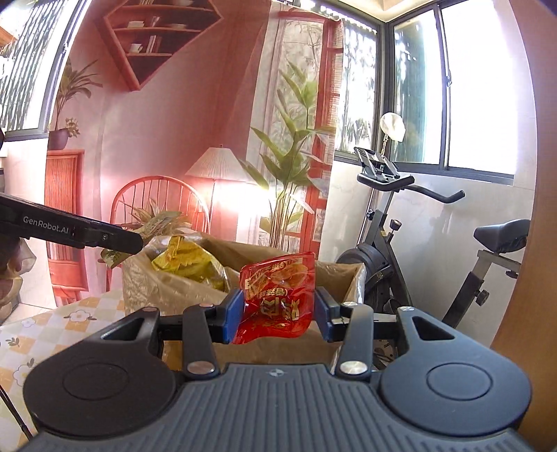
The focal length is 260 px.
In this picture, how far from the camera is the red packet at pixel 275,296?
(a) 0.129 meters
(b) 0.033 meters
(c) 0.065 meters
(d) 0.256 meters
(a)
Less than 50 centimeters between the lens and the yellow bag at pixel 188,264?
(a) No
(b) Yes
(b)
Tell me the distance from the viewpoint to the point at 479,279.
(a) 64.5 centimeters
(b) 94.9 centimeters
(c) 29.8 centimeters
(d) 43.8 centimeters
(a)
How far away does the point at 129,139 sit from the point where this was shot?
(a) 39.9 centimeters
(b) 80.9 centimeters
(b)
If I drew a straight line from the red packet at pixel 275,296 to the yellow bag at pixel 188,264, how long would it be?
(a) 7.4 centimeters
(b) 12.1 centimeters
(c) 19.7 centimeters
(c)
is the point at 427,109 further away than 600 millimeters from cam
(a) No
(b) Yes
(b)
